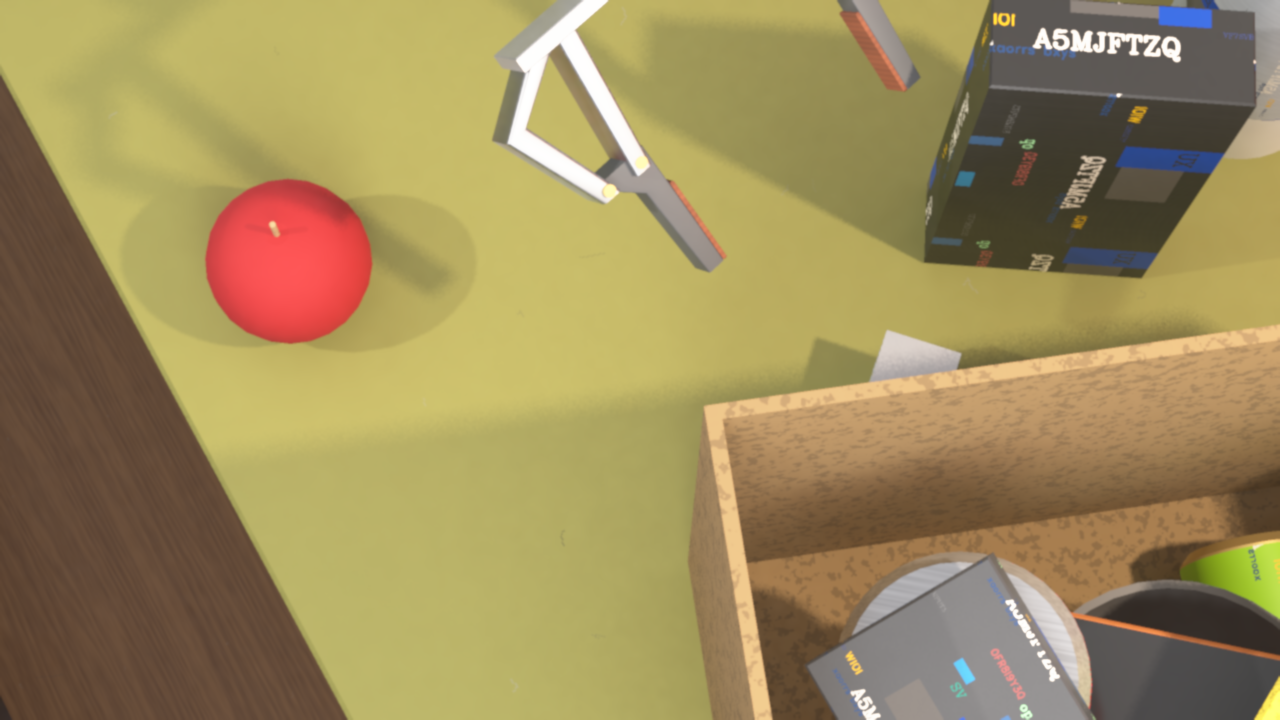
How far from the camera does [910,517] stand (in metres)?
0.804

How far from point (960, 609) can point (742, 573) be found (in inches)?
3.27

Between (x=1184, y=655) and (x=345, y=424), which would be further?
(x=345, y=424)

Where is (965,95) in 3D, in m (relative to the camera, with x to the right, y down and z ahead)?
(0.122, -0.099, 0.783)

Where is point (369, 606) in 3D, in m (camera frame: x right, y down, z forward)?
(-0.108, 0.099, 0.838)

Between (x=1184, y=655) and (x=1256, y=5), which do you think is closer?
(x=1184, y=655)

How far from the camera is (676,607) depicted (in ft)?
2.750

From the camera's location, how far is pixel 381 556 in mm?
845

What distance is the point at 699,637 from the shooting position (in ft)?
2.738

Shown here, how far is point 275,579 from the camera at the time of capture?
84.3 cm

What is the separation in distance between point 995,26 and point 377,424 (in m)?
0.304

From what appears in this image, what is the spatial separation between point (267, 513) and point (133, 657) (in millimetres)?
779

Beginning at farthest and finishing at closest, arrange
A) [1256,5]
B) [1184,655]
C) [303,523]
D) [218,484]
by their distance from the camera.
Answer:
[218,484] → [303,523] → [1256,5] → [1184,655]

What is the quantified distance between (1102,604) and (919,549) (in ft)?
0.357

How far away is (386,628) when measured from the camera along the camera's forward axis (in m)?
0.836

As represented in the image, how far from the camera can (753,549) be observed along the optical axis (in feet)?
2.682

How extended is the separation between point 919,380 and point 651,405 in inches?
9.49

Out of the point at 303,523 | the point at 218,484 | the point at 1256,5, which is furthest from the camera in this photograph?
the point at 218,484

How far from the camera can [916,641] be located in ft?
2.172

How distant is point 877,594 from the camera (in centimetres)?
70.4

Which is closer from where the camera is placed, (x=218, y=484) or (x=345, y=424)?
(x=345, y=424)

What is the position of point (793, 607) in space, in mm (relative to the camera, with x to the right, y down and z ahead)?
(61, 99, 835)

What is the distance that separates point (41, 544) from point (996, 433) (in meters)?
1.078
